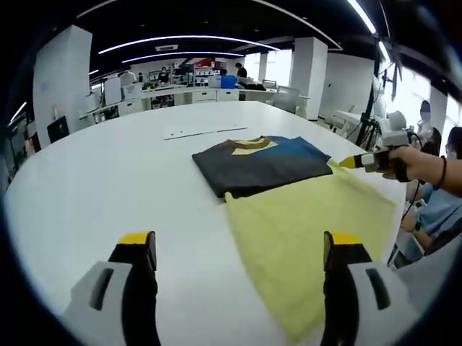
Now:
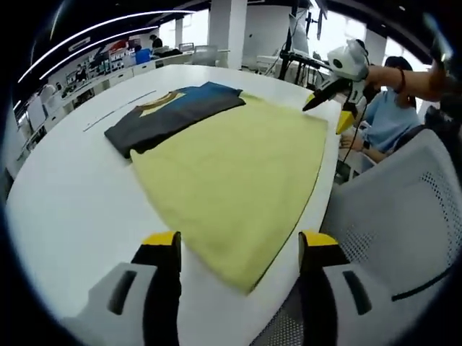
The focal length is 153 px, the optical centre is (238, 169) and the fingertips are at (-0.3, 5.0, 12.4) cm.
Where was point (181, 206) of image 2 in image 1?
[270, 267]
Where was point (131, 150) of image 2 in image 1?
[227, 192]
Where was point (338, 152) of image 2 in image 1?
[396, 237]
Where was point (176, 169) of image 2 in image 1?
[270, 230]
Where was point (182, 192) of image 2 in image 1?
[274, 254]
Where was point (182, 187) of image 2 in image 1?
[274, 249]
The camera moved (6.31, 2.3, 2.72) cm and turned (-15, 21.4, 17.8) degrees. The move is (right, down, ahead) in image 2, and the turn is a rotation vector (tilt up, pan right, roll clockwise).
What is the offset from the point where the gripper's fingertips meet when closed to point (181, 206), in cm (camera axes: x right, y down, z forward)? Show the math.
Same point in image 1: (270, 267)
Lens distortion: too large to triangulate
Estimated depth ≈ 15.2 cm
Right of the camera ≈ -6.0 cm
Down from the camera ≈ 3.9 cm
Offset = (right, down, depth) - fingertips = (-6.0, 3.9, 15.2) - (-0.3, 5.0, 12.4) = (-5.7, -1.1, 2.8) cm
Between the fingers? no
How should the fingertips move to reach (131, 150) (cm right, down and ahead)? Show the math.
Same point in image 1: (227, 192)
Lens distortion: too large to triangulate
Estimated depth ≈ 19.5 cm
Right of the camera ≈ -16.6 cm
Down from the camera ≈ -3.1 cm
Offset = (right, down, depth) - fingertips = (-16.6, -3.1, 19.5) - (-0.3, 5.0, 12.4) = (-16.3, -8.1, 7.1) cm
Between the fingers? no
